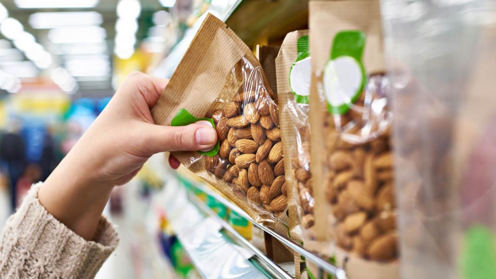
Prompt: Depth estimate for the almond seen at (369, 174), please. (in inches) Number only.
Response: 11.5

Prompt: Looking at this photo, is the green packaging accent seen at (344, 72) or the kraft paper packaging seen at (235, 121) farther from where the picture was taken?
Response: kraft paper packaging

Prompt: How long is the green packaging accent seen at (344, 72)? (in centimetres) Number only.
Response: 4.9

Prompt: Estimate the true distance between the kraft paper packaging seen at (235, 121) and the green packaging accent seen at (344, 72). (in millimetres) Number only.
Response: 156

